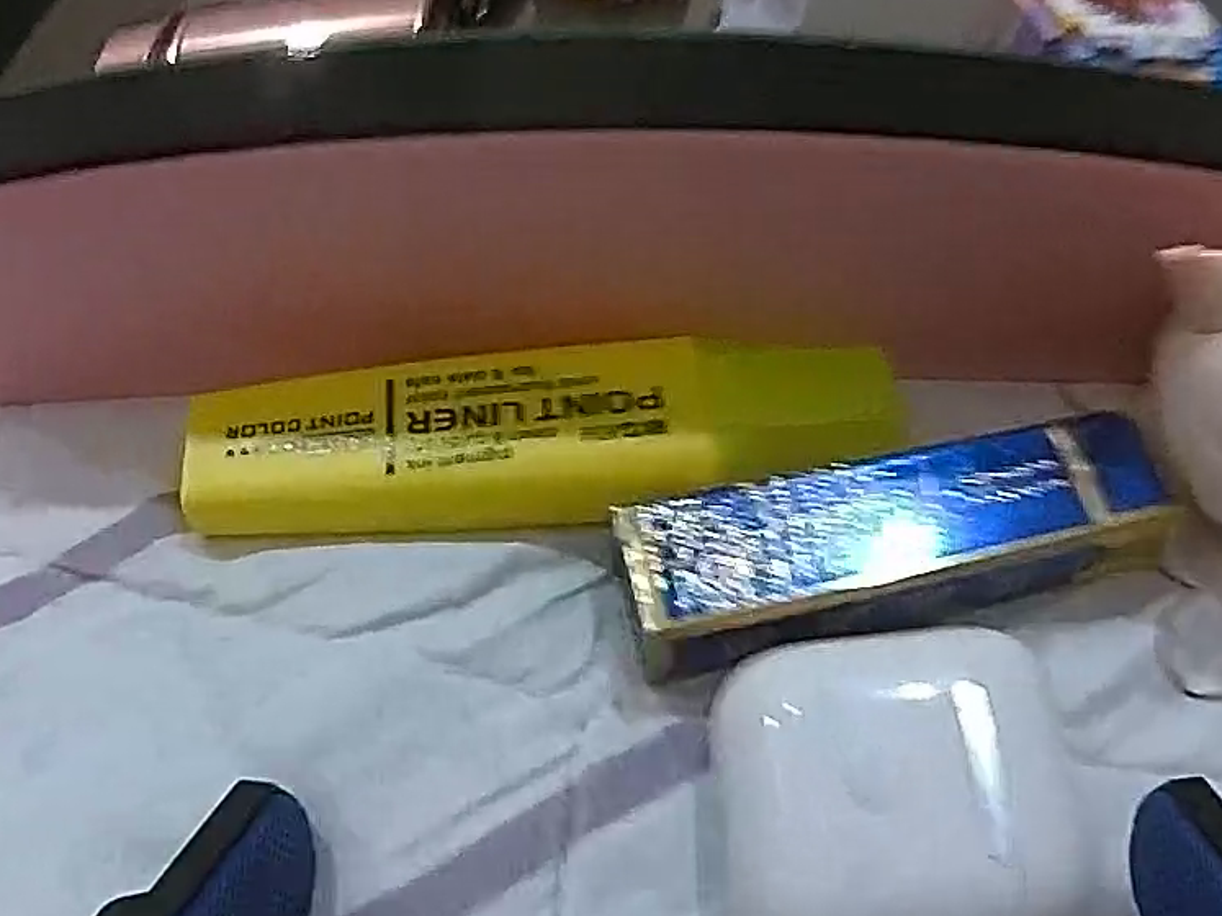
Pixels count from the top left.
### How broad is the yellow highlighter pack in m? Answer in a sentence.
Edge to edge, the yellow highlighter pack spans 0.025 m.

